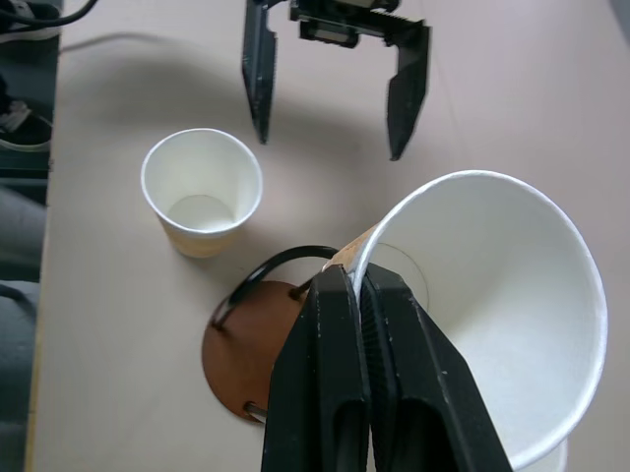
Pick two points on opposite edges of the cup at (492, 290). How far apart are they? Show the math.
True size ≈ 6.5 cm
Endpoints: (406, 197), (592, 398)
Size in pixels = √((592 − 406)² + (398 − 197)²) = 274 px
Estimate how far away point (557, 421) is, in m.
0.092
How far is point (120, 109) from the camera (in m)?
0.338
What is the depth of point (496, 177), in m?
0.089
